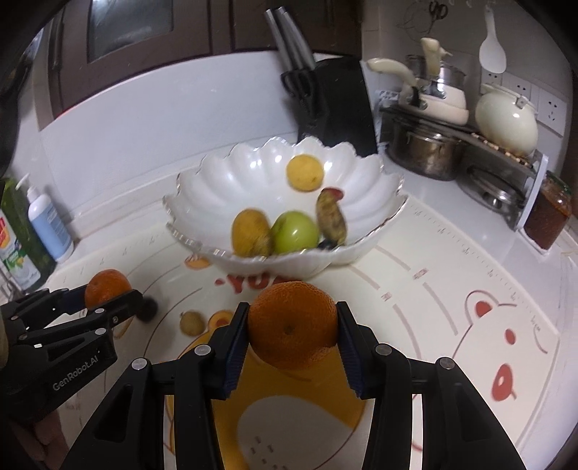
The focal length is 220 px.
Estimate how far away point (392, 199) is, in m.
0.227
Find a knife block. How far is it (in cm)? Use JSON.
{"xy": [344, 118], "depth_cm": 33.5}
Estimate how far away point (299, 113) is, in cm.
36.8
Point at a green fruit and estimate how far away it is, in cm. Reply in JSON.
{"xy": [293, 230], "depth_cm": 20.2}
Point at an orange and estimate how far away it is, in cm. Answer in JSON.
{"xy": [292, 322], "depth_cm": 9.8}
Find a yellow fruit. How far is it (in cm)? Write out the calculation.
Location: (306, 173)
Opposite edges: (286, 172), (323, 172)
Span in the image = 323 - 286 = 37 px
True span ≈ 5.4 cm
Distance = focal length × true span / span in the image = 220 × 5.4 / 37 = 32.1 cm
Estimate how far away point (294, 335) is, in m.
0.096
